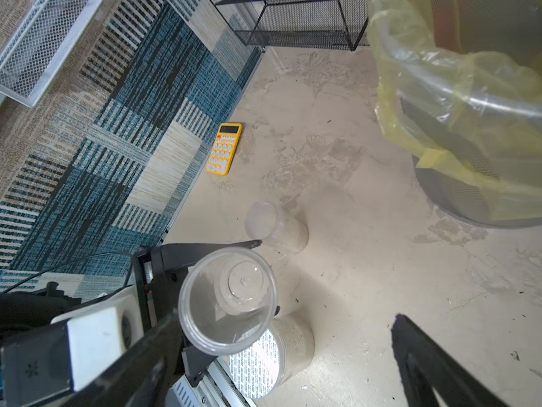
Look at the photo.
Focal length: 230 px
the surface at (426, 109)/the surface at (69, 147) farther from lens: the surface at (69, 147)
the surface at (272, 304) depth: 120 millimetres
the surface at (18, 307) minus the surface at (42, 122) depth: -333 millimetres
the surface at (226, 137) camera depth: 648 millimetres
